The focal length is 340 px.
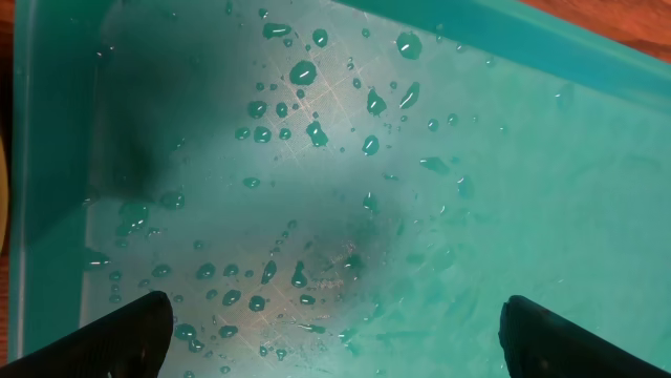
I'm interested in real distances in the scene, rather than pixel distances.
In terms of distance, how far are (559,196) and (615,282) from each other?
85mm

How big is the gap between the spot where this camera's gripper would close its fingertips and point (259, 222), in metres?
0.055

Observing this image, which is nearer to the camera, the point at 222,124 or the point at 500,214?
the point at 222,124

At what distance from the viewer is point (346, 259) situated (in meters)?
0.151

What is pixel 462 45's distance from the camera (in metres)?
0.140

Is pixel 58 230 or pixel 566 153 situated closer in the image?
pixel 58 230

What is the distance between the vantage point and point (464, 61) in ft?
0.468

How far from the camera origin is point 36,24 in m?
0.094

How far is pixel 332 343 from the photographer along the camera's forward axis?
0.161m

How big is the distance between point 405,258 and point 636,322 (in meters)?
0.192

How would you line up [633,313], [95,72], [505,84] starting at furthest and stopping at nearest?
1. [633,313]
2. [505,84]
3. [95,72]

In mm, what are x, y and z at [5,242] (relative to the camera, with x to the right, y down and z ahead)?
(-108, 17, 110)

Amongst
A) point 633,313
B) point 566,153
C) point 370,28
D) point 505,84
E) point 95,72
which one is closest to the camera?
point 95,72

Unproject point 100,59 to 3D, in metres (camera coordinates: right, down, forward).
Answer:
(-0.076, -0.042, 0.107)

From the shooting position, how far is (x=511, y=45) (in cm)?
14.4

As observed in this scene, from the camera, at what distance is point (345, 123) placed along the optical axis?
13.5 cm

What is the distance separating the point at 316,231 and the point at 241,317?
0.159 ft

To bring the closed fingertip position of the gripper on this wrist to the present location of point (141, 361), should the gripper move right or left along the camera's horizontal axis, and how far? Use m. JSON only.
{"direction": "left", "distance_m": 0.047}

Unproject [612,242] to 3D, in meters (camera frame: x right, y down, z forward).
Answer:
(0.163, 0.031, 0.200)

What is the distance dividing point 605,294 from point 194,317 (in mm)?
238

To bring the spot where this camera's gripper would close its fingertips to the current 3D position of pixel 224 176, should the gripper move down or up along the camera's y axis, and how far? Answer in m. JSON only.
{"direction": "up", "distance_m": 0.039}

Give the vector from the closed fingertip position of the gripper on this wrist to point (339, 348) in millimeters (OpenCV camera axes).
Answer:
(2, 42, 67)

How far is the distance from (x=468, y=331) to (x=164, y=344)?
154 mm

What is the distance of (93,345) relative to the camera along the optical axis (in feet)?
0.215

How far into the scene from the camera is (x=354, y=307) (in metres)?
0.159

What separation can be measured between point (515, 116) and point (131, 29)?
0.516ft

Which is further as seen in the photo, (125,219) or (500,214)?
(500,214)
